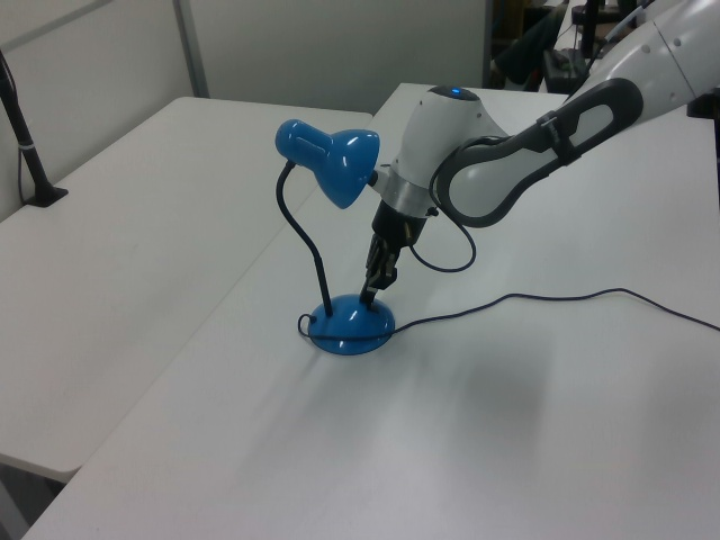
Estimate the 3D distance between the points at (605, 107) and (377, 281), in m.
0.40
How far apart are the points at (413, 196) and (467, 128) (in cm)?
11.7
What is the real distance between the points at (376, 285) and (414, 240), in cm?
9.4
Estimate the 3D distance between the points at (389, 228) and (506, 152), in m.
0.23
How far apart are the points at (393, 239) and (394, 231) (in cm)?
1.3
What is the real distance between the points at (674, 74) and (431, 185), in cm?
32.7
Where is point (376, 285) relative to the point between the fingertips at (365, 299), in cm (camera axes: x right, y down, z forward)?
1.7, -2.5, -5.2
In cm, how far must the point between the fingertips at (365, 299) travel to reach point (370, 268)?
7.3
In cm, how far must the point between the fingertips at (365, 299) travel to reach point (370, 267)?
7.3
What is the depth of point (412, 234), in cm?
100.2
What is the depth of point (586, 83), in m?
0.81
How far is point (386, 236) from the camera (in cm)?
100.2
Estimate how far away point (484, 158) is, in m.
0.83
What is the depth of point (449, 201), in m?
0.86
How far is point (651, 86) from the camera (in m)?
0.79
